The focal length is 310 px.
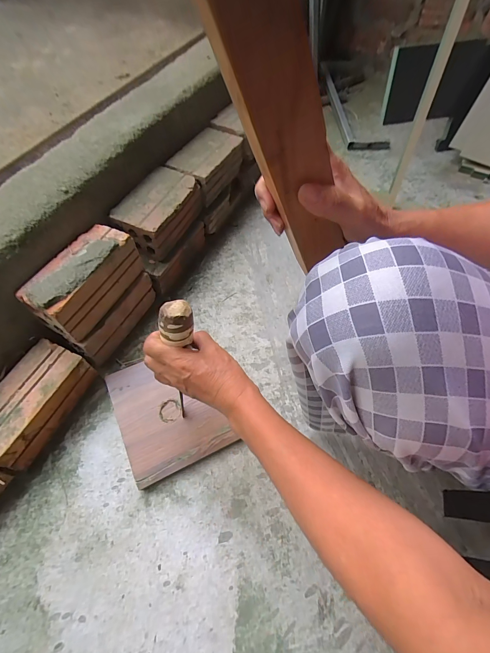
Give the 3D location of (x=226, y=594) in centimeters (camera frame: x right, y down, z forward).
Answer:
(-2.3, 33.9, 38.8)

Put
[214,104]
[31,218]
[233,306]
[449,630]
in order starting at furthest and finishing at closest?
[214,104]
[233,306]
[31,218]
[449,630]

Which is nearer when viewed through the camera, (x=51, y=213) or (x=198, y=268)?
(x=51, y=213)

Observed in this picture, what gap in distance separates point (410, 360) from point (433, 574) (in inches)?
4.59

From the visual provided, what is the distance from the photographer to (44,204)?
43.9cm

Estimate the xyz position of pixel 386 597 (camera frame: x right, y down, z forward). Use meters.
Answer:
(0.075, 0.145, 0.164)

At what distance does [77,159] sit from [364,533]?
60.0cm

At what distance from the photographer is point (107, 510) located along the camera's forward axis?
43.1cm

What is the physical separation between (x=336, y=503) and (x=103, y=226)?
49.3cm

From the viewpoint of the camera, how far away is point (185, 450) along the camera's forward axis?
45.6cm

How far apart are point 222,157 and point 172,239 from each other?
227 mm

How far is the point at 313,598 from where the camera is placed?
0.389 m

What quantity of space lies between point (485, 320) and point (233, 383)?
207 millimetres

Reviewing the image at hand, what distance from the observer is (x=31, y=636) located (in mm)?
365

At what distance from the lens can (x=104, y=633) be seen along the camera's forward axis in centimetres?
36.9

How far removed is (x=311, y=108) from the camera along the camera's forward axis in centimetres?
18.8

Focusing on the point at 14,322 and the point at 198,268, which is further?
the point at 198,268

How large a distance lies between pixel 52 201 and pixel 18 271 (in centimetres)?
11.4

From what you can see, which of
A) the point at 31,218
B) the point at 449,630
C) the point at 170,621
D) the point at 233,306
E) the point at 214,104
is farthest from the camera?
the point at 214,104

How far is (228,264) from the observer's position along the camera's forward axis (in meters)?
0.674

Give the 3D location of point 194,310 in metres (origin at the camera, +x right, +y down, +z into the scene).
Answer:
(-0.099, -0.032, 0.603)

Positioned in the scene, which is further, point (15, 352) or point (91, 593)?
point (15, 352)

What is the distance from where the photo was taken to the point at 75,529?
0.418 m
